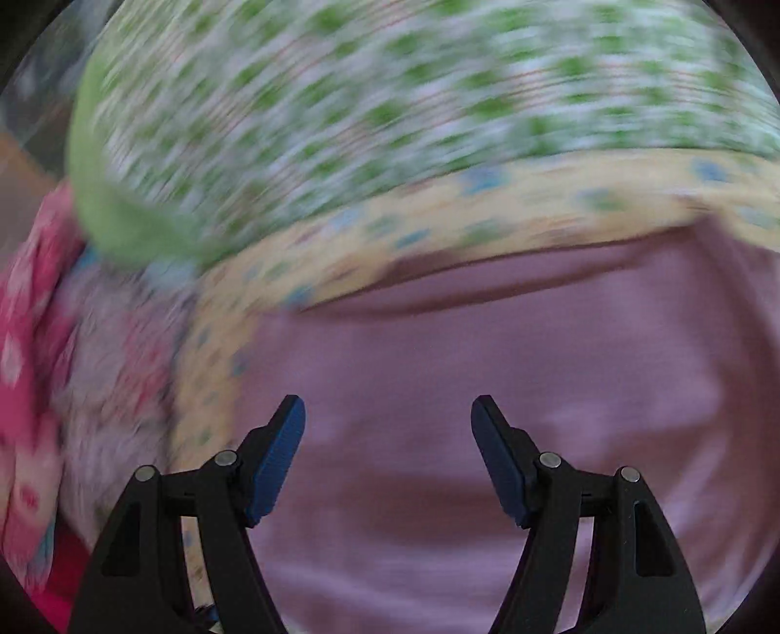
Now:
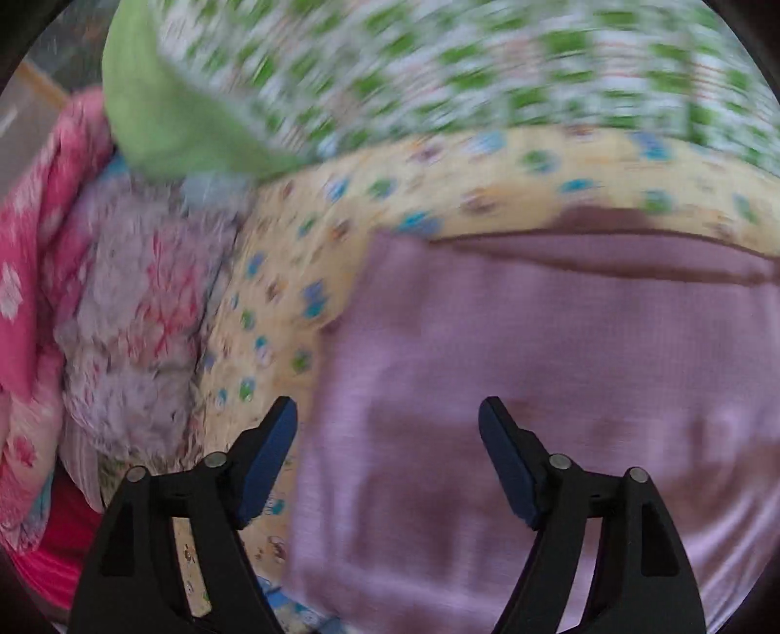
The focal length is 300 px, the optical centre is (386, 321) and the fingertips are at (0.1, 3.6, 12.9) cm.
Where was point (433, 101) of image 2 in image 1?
[303, 193]
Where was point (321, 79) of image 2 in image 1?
[225, 186]
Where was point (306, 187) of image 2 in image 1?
[232, 271]
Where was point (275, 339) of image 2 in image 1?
[220, 395]
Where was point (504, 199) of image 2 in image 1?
[355, 264]
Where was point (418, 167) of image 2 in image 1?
[298, 249]
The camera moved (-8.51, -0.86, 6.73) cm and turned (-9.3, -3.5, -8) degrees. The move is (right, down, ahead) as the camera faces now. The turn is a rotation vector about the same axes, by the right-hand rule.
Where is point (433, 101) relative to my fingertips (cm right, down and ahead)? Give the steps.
Match in image 1: (303, 193)
Lens distortion: too large to triangulate
Estimated depth ~ 19.5 cm
Right of the camera ~ 3.9 cm
Down from the camera ~ -18.1 cm
Offset = (right, down, depth) - fingertips = (3.9, -18.1, 19.5) - (0.1, 3.6, 12.9) = (3.8, -21.7, 6.6) cm
Between the fingers? no
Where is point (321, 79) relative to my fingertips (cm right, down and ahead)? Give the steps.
Match in image 1: (225, 186)
Lens distortion: too large to triangulate
Estimated depth ~ 18.7 cm
Right of the camera ~ -5.4 cm
Down from the camera ~ -20.4 cm
Offset = (right, down, depth) - fingertips = (-5.4, -20.4, 18.7) - (0.1, 3.6, 12.9) = (-5.5, -24.0, 5.8) cm
Between the fingers? no
